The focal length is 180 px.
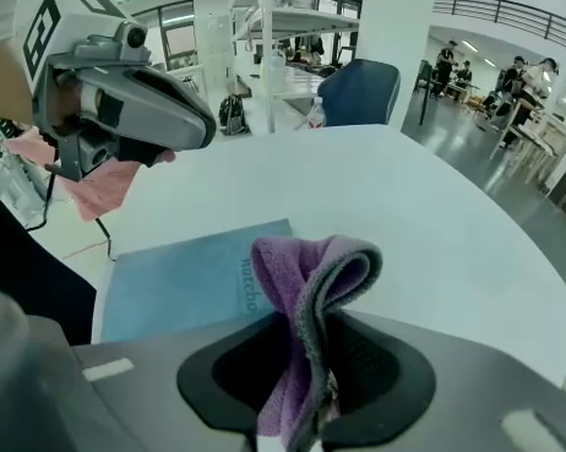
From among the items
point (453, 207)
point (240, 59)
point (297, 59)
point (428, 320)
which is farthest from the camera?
point (297, 59)

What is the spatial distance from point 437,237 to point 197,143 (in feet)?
0.881

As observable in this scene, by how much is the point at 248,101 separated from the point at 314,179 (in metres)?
2.794

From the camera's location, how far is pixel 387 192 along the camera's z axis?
9.39 inches

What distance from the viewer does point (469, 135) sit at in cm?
139.4

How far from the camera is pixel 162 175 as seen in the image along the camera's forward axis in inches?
11.64

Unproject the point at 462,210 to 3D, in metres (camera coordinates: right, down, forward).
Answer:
(0.270, -0.022, 0.203)

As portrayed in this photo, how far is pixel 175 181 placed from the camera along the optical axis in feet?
0.923

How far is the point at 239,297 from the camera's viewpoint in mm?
157

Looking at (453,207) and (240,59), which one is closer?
(453,207)

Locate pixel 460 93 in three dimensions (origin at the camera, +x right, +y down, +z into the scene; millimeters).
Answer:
(3412, -2645, 2135)

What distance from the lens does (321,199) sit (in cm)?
23.9

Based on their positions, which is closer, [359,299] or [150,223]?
[359,299]

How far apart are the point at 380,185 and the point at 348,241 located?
0.200 m

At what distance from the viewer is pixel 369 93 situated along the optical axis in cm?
57.9

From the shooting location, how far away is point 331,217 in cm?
21.7

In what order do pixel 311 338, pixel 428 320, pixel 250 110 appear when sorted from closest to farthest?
pixel 311 338, pixel 428 320, pixel 250 110

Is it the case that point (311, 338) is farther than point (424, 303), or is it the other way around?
point (424, 303)

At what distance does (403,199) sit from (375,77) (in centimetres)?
65.8

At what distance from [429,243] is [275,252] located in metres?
0.190

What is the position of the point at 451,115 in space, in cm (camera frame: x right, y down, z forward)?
(245.2, -165.3, 179.9)

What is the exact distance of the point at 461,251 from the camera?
164mm

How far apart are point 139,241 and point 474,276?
1.322ft
